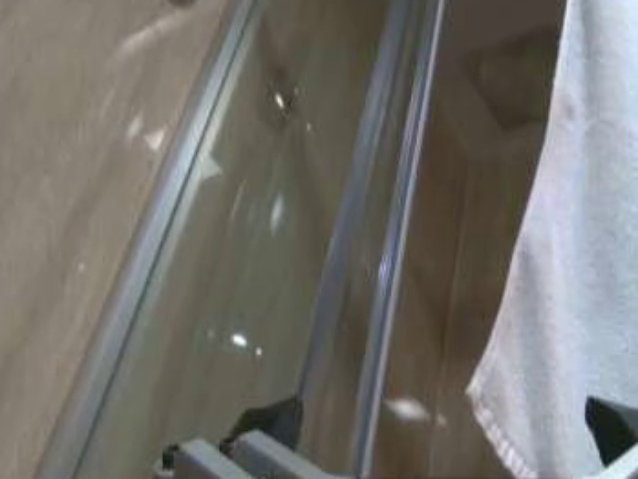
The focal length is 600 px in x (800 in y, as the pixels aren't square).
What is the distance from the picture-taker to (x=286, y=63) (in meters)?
1.206

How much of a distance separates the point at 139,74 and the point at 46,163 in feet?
0.632

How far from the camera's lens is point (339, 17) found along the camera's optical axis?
1.246 metres

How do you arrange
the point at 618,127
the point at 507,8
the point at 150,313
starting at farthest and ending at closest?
1. the point at 507,8
2. the point at 150,313
3. the point at 618,127

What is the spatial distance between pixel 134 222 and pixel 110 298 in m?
0.098

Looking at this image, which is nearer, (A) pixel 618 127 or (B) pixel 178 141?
(A) pixel 618 127

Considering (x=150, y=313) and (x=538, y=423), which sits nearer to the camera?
(x=538, y=423)

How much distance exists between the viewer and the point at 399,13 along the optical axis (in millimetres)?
830

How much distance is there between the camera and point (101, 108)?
0.950 m

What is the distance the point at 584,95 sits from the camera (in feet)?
2.036

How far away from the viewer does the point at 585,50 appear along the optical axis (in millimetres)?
644

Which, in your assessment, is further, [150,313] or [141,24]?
[141,24]

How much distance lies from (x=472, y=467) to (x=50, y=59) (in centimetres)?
110.3

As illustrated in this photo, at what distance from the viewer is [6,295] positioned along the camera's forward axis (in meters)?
0.828

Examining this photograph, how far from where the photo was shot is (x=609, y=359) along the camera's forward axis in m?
0.484

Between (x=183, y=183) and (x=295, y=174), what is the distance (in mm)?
222

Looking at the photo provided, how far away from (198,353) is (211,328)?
0.116 feet

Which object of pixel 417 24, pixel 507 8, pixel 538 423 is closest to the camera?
pixel 538 423

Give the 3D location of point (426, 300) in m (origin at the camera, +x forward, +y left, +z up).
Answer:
(1.550, -0.288, -0.120)

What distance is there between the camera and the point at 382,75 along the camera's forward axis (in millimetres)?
785

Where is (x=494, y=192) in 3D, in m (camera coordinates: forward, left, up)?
(1.679, -0.514, 0.103)

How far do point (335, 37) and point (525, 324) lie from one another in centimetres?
84.5

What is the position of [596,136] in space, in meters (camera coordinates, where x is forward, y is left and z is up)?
(0.587, -0.293, 0.082)
